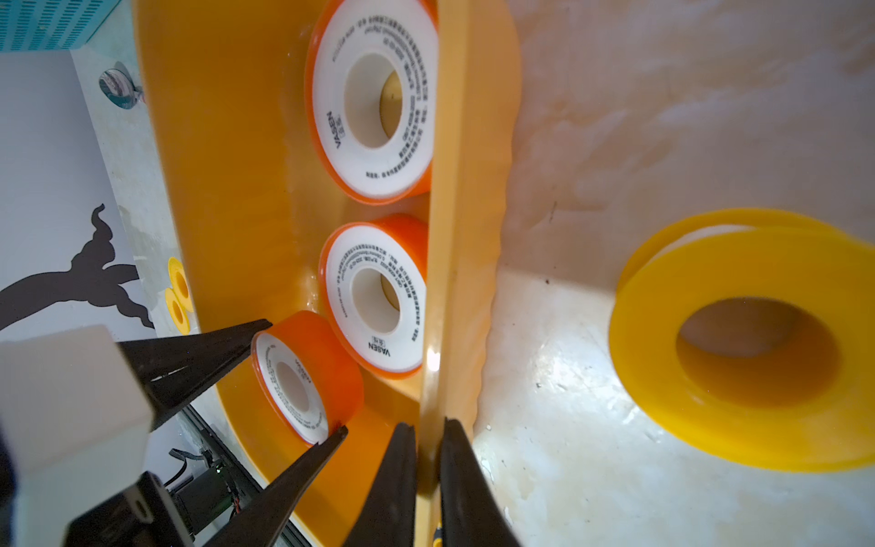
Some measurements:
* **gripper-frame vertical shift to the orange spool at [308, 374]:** 1.0 inches down.
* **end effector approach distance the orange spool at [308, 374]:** 2.0 inches.
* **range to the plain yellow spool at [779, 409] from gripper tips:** 3.5 inches.
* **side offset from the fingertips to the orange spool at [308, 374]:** 2.4 inches left.
